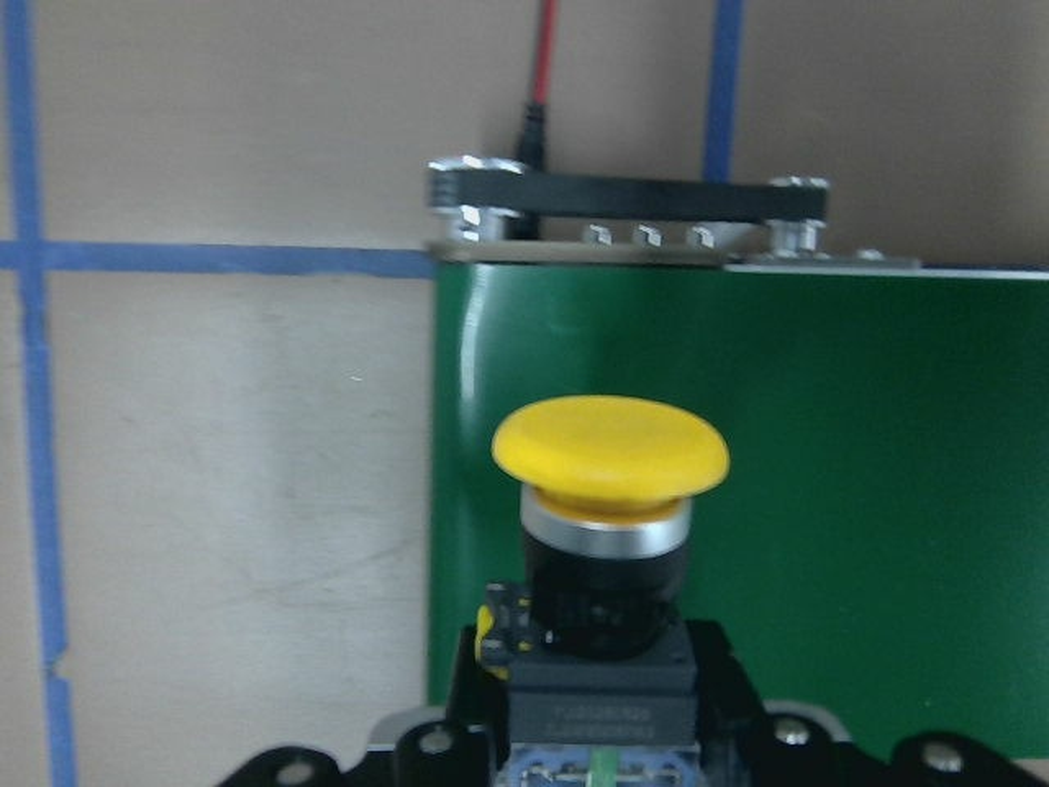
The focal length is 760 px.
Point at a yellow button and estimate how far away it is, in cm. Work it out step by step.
Pixel: (595, 451)
Edge pixels: (494, 453), (726, 453)
Span in the image = 726 - 494 = 232 px
Physical span ≈ 4.0 cm
Distance = focal length * physical span / span in the image = 760 * 4.0 / 232 = 13.1 cm
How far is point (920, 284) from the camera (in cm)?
20.0
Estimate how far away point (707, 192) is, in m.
0.217
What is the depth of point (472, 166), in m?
0.195
